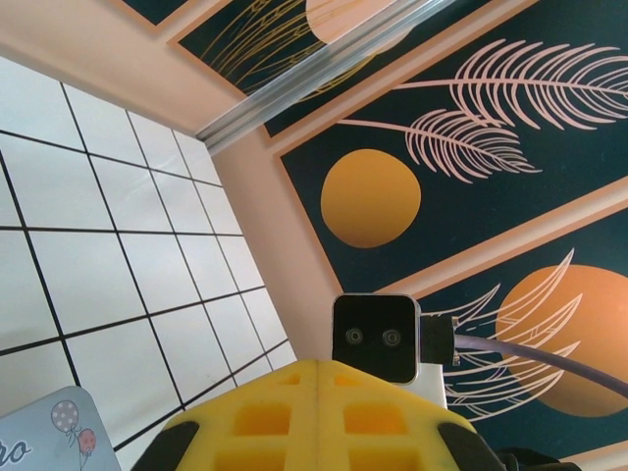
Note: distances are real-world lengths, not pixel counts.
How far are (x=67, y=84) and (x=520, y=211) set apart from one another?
0.661 m

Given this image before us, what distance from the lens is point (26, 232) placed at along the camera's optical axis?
330 millimetres

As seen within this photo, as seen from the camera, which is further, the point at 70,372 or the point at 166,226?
the point at 166,226

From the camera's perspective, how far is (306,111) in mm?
734

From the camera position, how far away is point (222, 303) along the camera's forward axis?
54.7 centimetres

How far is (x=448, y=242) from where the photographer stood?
0.651 m

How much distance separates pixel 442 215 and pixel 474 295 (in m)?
0.143

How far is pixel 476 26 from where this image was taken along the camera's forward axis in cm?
63.9

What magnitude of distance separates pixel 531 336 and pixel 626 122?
0.352 meters

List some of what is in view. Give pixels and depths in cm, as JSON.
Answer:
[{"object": "tin", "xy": [49, 432], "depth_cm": 20.6}]

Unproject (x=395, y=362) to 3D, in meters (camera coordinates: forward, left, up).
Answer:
(0.178, -0.039, -0.057)

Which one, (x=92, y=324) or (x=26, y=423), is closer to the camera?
(x=26, y=423)

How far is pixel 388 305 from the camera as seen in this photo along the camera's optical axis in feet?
0.624

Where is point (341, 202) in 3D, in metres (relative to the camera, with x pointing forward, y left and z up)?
(0.711, -0.055, 0.064)

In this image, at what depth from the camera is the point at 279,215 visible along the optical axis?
74.8 centimetres

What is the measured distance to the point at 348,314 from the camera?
0.192 m

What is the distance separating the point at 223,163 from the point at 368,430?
2.416 ft

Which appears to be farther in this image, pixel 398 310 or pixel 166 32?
pixel 166 32
